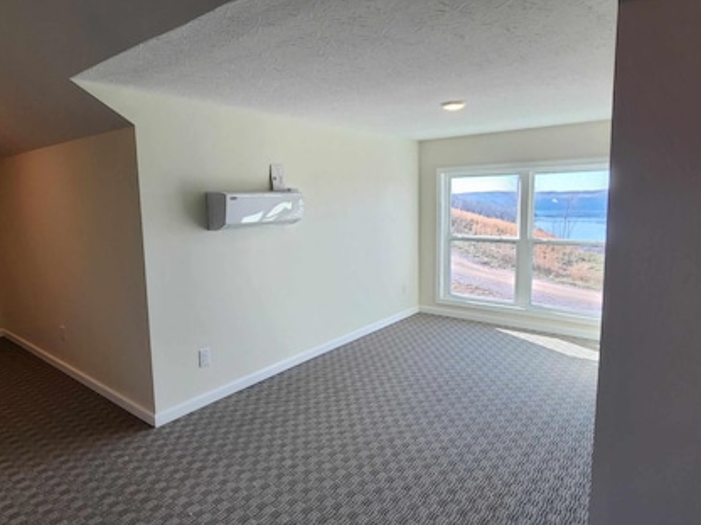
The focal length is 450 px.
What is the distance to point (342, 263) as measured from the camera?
430 cm

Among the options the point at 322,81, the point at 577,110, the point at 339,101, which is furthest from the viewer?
the point at 577,110

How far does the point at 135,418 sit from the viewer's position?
114 inches

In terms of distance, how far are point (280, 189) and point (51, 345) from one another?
8.30 ft

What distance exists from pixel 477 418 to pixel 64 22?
3.08 metres

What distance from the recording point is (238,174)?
3.19 meters

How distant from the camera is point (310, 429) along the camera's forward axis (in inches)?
110

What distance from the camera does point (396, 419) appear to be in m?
2.93

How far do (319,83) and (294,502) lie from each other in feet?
7.27

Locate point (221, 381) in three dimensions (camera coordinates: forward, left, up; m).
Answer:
(3.20, 0.95, -0.86)

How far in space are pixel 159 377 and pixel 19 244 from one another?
98.4 inches

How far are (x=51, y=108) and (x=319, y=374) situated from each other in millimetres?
2669

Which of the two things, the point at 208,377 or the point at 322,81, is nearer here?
the point at 322,81

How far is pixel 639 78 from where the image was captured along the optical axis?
41.8 inches

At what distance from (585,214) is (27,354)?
5574 mm

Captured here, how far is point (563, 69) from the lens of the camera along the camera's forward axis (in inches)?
98.2

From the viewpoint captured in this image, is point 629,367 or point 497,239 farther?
point 497,239

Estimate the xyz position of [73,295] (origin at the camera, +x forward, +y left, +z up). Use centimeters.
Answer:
(338, 220, -26)

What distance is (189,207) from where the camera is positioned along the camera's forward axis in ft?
9.44

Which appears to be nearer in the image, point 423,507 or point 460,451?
point 423,507

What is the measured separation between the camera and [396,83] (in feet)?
8.57

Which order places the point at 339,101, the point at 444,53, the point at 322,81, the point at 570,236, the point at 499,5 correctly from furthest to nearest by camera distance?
the point at 570,236, the point at 339,101, the point at 322,81, the point at 444,53, the point at 499,5

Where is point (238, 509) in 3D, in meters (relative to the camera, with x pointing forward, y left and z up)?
(2.08, 0.53, -1.16)
